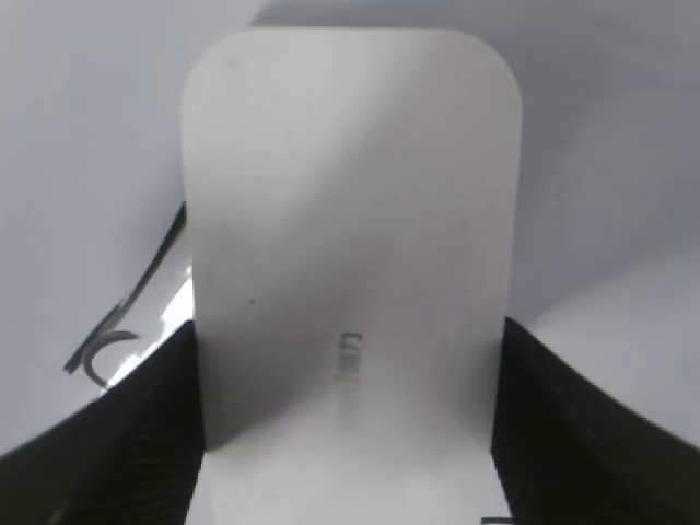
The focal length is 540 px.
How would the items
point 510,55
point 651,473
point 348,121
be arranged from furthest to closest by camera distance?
point 510,55, point 348,121, point 651,473

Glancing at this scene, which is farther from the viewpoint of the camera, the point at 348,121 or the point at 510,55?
the point at 510,55

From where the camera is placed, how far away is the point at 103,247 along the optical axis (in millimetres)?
144

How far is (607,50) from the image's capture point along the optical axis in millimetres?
126

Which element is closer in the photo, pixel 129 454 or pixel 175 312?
pixel 129 454

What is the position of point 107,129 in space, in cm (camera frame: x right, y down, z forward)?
(-6.1, -2.8, 13.4)

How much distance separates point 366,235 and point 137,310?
0.082 m

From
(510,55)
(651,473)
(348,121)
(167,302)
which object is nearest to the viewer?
(651,473)

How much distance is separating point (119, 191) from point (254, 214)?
0.059m

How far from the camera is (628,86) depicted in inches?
5.04

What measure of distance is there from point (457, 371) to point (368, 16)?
0.268ft

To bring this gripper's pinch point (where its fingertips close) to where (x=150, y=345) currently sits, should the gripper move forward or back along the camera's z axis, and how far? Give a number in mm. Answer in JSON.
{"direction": "forward", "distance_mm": 30}

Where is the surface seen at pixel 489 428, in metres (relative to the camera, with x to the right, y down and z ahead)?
(0.028, 0.038, 0.112)

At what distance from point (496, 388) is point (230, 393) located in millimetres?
53

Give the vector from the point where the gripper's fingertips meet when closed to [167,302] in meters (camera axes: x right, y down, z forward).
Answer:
(-0.049, -0.009, 0.026)

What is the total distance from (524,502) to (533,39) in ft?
0.324

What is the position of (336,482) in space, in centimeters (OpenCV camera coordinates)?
(-0.3, 4.9, 11.0)

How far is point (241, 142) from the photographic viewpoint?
0.314 ft

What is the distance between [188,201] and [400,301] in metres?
0.043

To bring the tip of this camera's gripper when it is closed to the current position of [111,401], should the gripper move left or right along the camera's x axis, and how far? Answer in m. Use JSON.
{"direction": "left", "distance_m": 0.036}

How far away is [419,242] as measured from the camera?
99 millimetres

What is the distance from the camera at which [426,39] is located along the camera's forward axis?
0.307 feet

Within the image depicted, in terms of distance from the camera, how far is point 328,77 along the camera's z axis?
94mm

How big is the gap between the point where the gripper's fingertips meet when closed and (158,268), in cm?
5.9

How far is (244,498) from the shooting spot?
11.1 cm

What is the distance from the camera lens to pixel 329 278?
0.100 metres

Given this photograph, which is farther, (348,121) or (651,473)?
(348,121)
